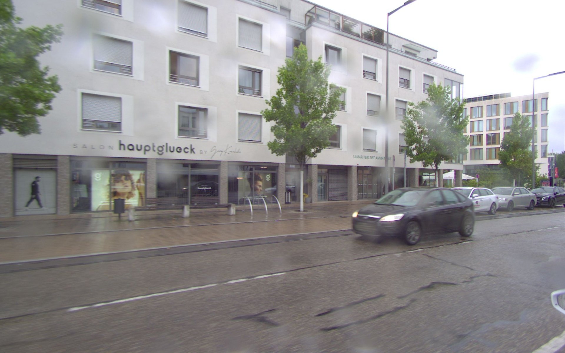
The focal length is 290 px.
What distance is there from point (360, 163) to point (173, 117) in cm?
1610

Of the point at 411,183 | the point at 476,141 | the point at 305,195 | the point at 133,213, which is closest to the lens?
the point at 133,213

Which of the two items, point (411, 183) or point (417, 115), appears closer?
point (417, 115)

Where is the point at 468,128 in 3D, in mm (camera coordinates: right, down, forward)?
(45466, -12013, 71453)

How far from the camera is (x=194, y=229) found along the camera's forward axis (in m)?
13.6

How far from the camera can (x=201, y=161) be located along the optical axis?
58.7 ft

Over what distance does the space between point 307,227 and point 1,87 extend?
11.7 metres

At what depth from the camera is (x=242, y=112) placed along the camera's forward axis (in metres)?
19.3

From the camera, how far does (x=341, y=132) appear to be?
2358 centimetres

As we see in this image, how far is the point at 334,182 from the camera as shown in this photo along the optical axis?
80.9ft

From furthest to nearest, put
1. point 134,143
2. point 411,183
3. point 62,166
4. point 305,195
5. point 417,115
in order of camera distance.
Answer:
1. point 411,183
2. point 417,115
3. point 305,195
4. point 134,143
5. point 62,166

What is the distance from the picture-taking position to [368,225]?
8277mm

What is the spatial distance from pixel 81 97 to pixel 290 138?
10907mm

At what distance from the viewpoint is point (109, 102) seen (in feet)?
50.7

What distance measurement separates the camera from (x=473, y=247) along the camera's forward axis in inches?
269

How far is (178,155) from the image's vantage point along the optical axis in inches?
672

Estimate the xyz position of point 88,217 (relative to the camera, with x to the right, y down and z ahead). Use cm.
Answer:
(-1012, 192, 1495)

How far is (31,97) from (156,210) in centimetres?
732

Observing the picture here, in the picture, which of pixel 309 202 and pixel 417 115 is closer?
pixel 309 202

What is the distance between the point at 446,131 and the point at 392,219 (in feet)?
55.7

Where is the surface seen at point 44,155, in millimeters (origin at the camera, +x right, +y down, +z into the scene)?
(-11597, -1058, 14011)

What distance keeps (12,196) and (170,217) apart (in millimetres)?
7826

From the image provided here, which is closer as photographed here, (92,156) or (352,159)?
(92,156)
